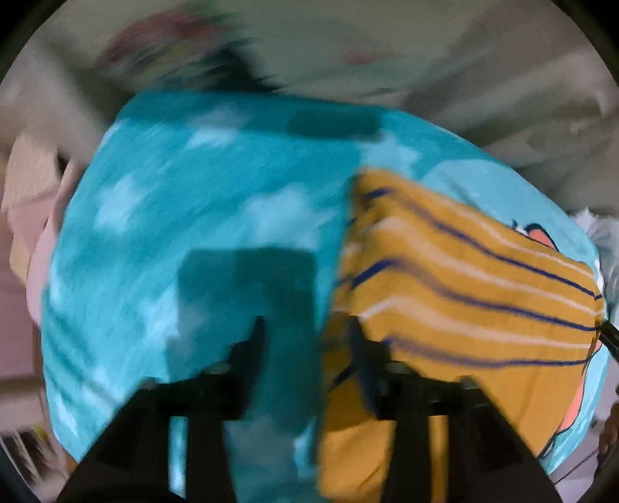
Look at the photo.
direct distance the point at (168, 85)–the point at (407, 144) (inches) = 9.4
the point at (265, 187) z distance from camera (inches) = 6.4
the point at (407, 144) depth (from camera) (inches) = 7.4
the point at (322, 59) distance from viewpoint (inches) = 4.9
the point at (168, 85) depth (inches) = 6.1
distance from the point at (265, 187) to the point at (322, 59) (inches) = 4.2
